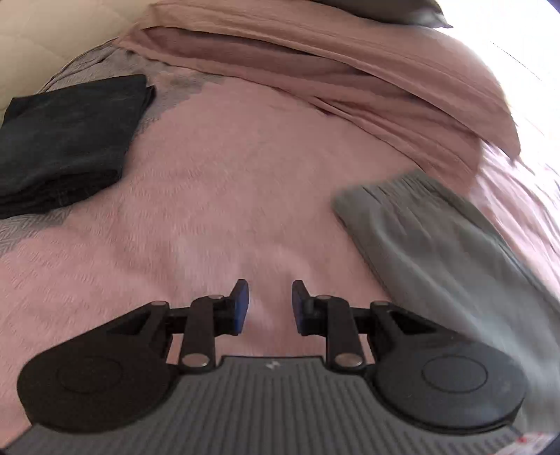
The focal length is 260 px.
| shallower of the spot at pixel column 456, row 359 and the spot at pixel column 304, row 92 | spot at pixel column 456, row 359 |
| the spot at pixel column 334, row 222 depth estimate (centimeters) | 20.5 |
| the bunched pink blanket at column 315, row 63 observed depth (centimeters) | 29.4 |
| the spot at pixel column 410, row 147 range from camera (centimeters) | 27.2 |
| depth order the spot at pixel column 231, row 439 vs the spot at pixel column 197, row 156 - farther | spot at pixel column 197, row 156 |
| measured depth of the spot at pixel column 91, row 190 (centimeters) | 20.0 |
